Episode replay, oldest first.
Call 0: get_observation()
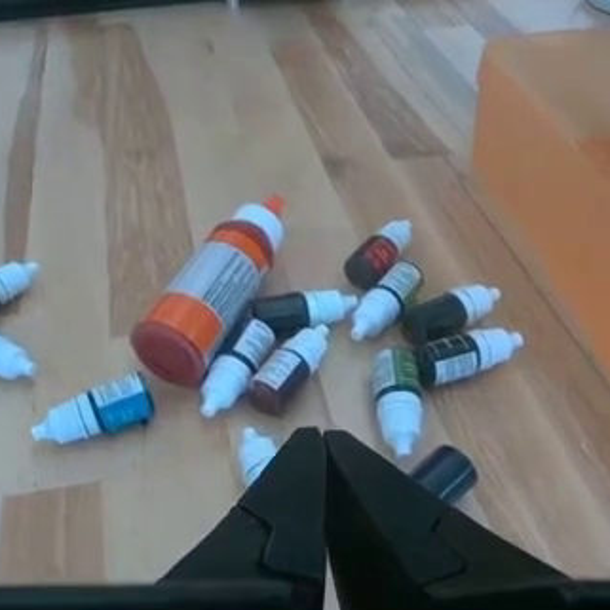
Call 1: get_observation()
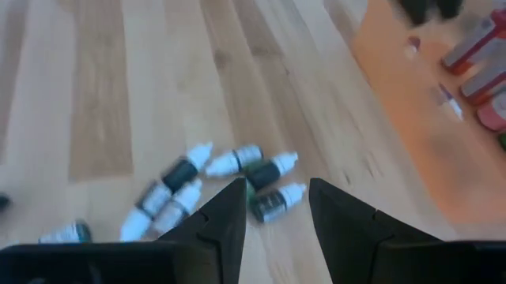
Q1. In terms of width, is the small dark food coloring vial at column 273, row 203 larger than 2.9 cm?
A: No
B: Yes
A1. A: No

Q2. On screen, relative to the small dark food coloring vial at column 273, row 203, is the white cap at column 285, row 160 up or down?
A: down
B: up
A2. B: up

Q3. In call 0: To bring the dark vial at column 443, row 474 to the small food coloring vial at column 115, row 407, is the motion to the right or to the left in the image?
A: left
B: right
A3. A: left

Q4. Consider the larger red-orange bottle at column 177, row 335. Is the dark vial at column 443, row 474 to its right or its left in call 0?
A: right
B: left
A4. A: right

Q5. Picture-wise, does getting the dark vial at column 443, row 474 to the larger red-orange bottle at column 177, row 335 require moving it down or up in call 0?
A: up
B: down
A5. A: up

